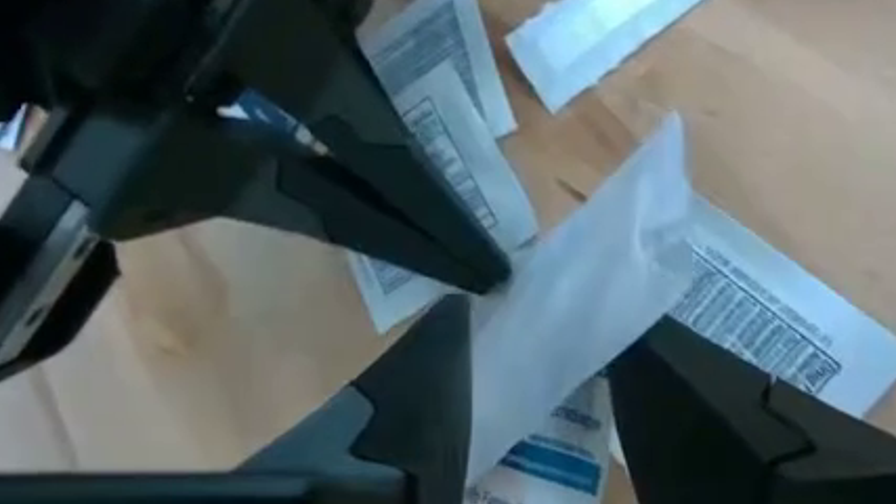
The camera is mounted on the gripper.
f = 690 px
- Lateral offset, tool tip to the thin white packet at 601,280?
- right 1.2 cm
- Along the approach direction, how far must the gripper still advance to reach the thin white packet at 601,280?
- 2.7 cm
